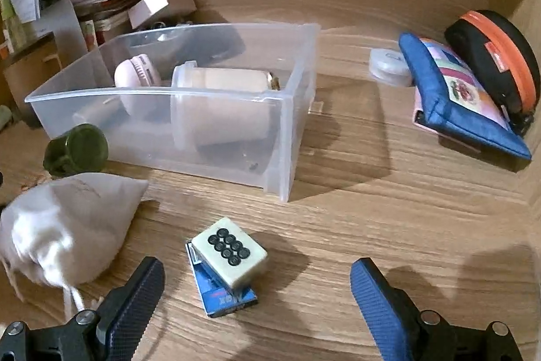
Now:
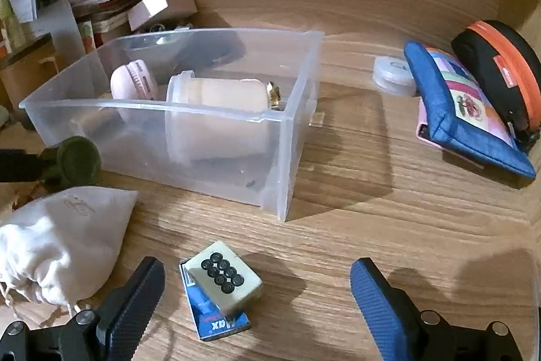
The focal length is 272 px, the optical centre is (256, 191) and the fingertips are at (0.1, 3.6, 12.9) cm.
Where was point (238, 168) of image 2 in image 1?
[240, 151]
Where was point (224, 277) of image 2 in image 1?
[230, 251]
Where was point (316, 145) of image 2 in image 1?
[315, 132]
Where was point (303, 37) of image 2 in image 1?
[300, 29]
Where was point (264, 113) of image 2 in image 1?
[265, 93]
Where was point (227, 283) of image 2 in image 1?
[234, 256]
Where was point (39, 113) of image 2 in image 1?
[44, 106]
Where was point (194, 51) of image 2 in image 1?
[195, 47]
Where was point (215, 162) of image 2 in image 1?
[218, 147]
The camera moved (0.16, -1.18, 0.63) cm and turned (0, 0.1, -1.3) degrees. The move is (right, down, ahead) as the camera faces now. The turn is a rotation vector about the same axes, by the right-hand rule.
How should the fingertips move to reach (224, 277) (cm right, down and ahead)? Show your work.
In image 1: (230, 251)
Lens distortion: small
Without the rotation = (230, 251) rotated by (0, -0.1, 1.3) degrees = (228, 250)
Shift in y = 250 - 277 = -27 px
Pixels from centre = 250 - 191 = 59 px
Depth = (focal length · move down - pixels from centre · move ahead) / shift = (272 · (-1.18) - 59 · 0.63) / (-27) = (-320.96 - 37.17) / (-27) = -358.13 / (-27) = 13.3 cm
Right of the camera ≈ -1.6 cm
Down from the camera ≈ 4.4 cm
Offset = (right, down, depth) - fingertips = (-1.6, 4.4, 13.3) - (0.1, 3.6, 12.9) = (-1.7, 0.8, 0.4) cm
Between the fingers? yes
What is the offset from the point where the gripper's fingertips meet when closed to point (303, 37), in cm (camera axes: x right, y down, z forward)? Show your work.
In image 1: (300, 29)
Lens distortion: too large to triangulate
Depth by eye ≈ 22.4 cm
Right of the camera ≈ 4.4 cm
Down from the camera ≈ -14.5 cm
Offset = (right, down, depth) - fingertips = (4.4, -14.5, 22.4) - (0.1, 3.6, 12.9) = (4.3, -18.1, 9.5) cm
Between the fingers? no
